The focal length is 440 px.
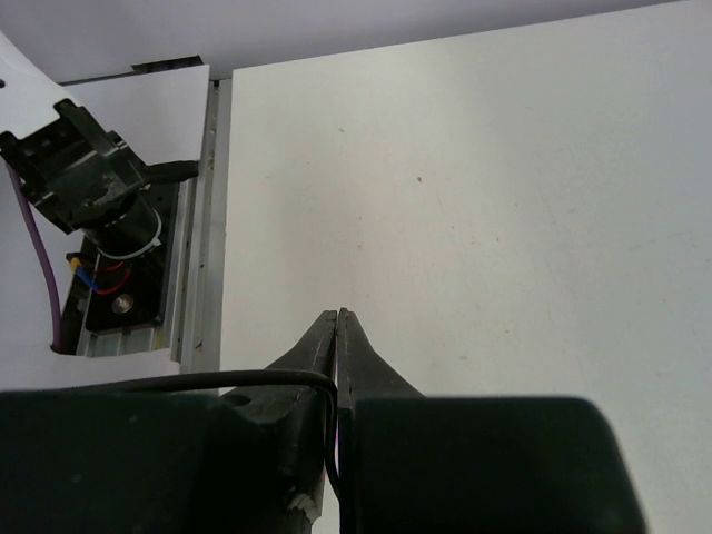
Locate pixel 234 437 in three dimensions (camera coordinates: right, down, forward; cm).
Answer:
(-1.0, 1.3, 3.5)

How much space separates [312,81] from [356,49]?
10.7 centimetres

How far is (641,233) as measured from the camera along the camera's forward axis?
40.4 centimetres

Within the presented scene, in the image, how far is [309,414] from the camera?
6.6 cm

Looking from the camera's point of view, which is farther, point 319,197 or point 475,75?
point 475,75

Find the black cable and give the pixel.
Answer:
(200,382)

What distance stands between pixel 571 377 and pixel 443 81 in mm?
384

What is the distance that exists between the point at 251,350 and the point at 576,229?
0.321 meters

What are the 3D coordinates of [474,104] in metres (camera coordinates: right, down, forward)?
(0.141, -0.202, 0.516)

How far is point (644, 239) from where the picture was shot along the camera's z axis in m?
0.400

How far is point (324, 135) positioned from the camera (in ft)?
1.675

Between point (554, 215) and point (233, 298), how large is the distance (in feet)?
1.046

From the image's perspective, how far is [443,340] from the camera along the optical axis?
36.7 cm

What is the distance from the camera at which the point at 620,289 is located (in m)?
0.377

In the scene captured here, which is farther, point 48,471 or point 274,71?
point 274,71

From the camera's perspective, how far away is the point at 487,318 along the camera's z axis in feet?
1.224

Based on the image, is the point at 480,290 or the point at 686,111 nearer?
the point at 480,290

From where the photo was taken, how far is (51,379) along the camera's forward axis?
379 mm
